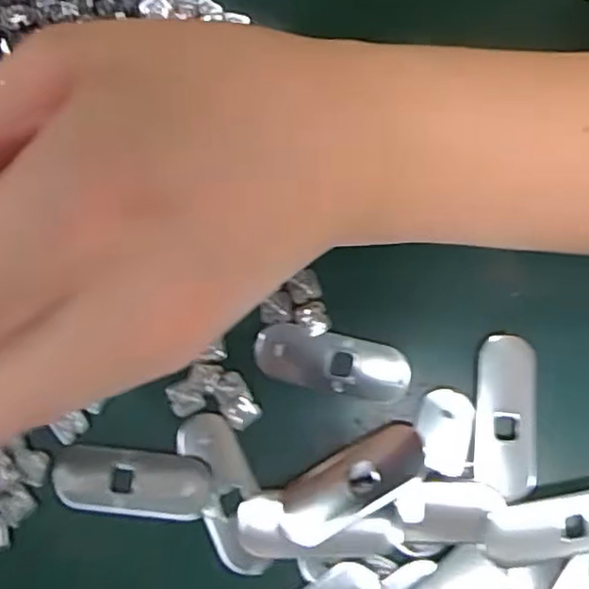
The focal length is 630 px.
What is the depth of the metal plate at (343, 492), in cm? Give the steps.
Edge pixels: (281, 529), (421, 441)
True size ≈ 5.2 cm
Size in pixels = √((421 - 281)² + (529 - 441)²) = 165 px
Depth = focal length · true size / size in pixels = 630 · 5.2 / 165 = 19.9 cm
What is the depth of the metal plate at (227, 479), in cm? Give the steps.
Edge pixels: (198, 413), (258, 575)
True size ≈ 5.5 cm
Size in pixels = √((258 - 198)² + (575 - 413)²) = 173 px
Depth = focal length · true size / size in pixels = 630 · 5.5 / 173 = 20.0 cm
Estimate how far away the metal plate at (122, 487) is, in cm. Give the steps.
Edge pixels: (51, 473), (214, 491)
True size ≈ 5.2 cm
Size in pixels = √((214 - 51)² + (491 - 473)²) = 164 px
Depth = focal length · true size / size in pixels = 630 · 5.2 / 164 = 20.0 cm
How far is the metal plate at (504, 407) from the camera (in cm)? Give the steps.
Edge pixels: (507, 334), (507, 501)
True size ≈ 5.4 cm
Size in pixels = 501 - 334 = 167 px
Depth = focal length · true size / size in pixels = 630 · 5.4 / 167 = 20.4 cm
